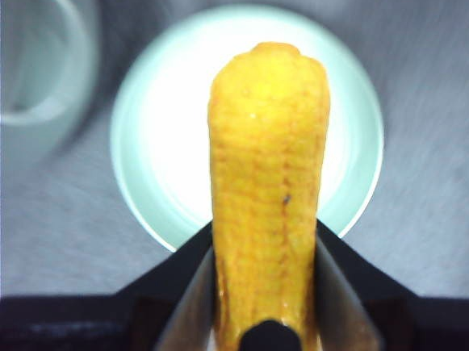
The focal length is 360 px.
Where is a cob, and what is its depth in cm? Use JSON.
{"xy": [268, 198], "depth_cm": 9.2}
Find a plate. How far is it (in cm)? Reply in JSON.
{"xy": [138, 142], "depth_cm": 28.0}
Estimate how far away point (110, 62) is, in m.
0.284
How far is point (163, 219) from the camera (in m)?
0.290
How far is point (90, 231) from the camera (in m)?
0.307
